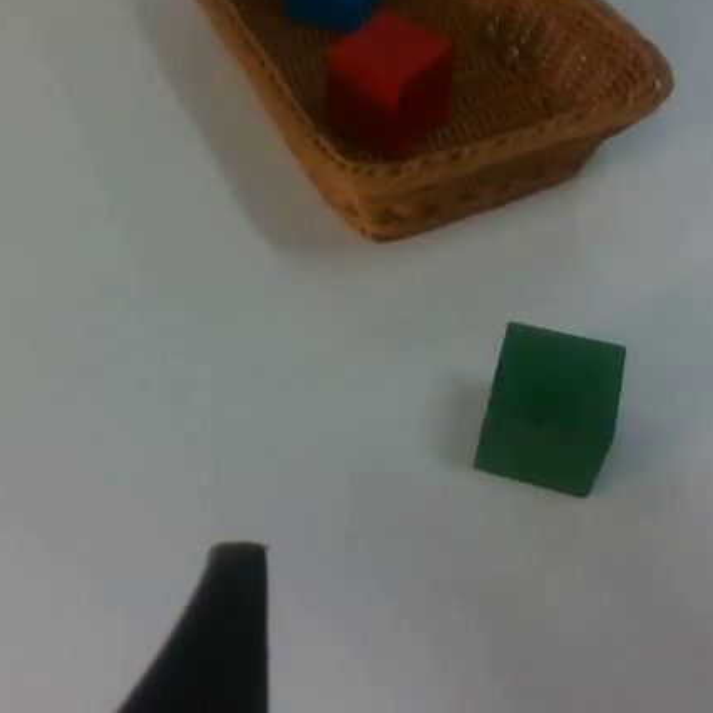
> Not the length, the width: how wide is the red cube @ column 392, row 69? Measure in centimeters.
Roughly 7 centimeters.
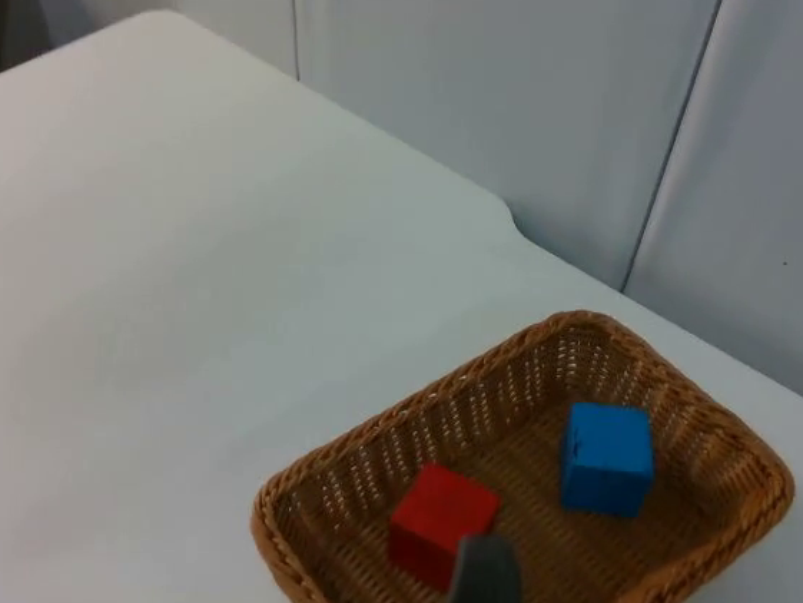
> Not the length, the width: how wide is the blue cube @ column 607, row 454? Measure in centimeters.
Roughly 6 centimeters.
